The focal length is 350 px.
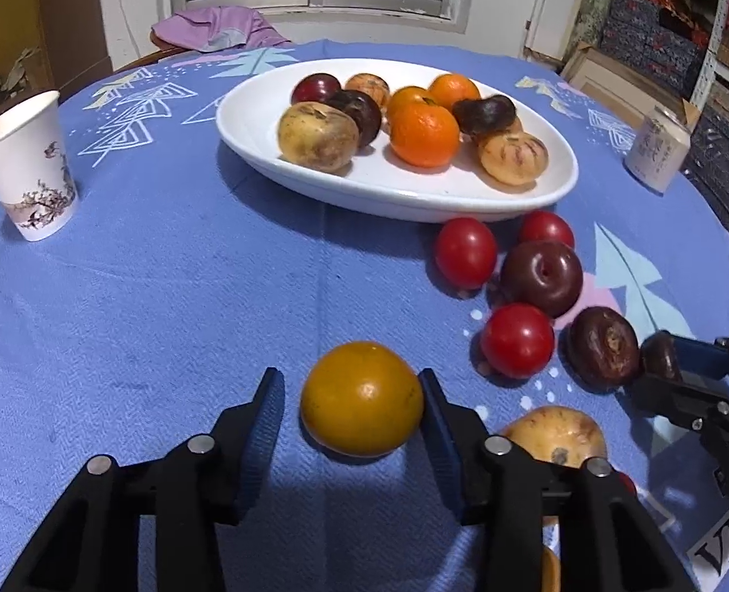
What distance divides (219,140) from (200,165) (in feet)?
0.126

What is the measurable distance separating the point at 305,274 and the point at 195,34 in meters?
1.033

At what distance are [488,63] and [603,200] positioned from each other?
0.385 meters

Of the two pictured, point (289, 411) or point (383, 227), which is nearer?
point (289, 411)

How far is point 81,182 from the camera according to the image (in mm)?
197

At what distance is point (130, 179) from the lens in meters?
0.200

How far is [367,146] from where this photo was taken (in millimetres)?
226

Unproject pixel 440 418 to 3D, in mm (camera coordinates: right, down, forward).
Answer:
(21, 33, 91)

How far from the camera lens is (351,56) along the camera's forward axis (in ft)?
1.278

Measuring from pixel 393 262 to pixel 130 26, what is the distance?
1.418 metres

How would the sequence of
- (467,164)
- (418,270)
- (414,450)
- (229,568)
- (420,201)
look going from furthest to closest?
(467,164) → (418,270) → (420,201) → (414,450) → (229,568)

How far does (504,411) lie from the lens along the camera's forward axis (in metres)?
0.128

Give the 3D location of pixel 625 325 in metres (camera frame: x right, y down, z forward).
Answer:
(0.126, 0.014, 0.136)

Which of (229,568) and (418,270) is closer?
(229,568)

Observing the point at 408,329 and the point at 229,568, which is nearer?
the point at 229,568

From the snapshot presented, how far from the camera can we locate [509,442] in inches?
3.03

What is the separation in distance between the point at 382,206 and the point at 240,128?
0.123 metres

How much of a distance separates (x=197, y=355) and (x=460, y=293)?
4.71 inches

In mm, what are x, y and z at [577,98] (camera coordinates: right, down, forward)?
(357, -323, 438)

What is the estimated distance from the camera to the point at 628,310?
0.169m

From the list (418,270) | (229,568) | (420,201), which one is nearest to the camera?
(229,568)

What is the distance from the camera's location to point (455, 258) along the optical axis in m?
0.147

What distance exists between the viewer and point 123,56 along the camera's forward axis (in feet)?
2.807
